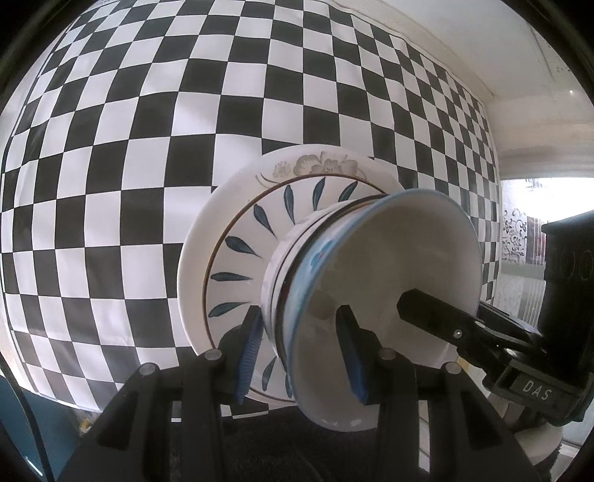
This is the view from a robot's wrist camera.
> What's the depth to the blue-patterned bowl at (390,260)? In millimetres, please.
141 mm
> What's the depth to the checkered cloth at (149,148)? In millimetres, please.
130 mm
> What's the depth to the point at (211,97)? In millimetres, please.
141 mm
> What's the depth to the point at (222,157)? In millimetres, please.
152 mm
